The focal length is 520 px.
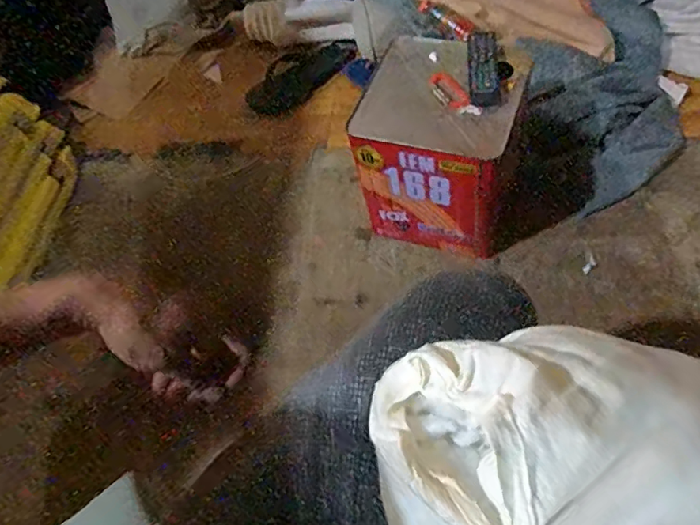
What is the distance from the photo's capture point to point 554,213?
88.7cm

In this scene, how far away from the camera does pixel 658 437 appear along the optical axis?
0.248m

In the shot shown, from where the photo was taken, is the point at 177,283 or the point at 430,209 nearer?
the point at 430,209

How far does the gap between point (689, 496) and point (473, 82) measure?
64.2cm

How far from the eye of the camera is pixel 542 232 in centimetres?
88.1

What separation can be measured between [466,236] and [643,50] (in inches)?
22.15

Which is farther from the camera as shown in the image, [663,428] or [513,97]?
[513,97]

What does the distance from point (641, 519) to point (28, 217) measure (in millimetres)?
1079

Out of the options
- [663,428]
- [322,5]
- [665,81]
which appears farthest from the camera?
[322,5]

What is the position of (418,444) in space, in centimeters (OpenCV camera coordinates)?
(4.0, 10.4, 29.3)

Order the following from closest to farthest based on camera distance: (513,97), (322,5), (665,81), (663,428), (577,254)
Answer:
(663,428) → (513,97) → (577,254) → (665,81) → (322,5)

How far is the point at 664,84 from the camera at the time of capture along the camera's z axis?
93.8cm

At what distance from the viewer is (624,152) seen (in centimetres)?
89.1

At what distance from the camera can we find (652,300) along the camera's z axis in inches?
30.72

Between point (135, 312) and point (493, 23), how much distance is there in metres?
0.890

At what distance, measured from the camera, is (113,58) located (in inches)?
53.50

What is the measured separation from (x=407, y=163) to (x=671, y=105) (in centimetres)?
57.2

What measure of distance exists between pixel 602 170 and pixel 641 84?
20.1 centimetres

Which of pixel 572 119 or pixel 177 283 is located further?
pixel 177 283

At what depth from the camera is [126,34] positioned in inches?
54.52

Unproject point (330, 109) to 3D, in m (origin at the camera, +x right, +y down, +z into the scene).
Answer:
(-0.041, -0.335, 1.139)

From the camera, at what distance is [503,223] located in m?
0.891

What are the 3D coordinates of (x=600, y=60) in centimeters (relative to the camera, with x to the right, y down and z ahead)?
(47.0, -38.0, 92.4)
